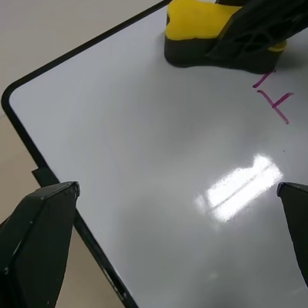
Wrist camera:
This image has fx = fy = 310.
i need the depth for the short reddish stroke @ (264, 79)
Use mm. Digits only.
184
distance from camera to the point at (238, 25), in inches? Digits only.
6.0
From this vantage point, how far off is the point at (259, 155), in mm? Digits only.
165
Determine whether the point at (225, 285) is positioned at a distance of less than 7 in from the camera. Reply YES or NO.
YES
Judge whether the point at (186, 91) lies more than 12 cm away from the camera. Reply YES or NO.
YES
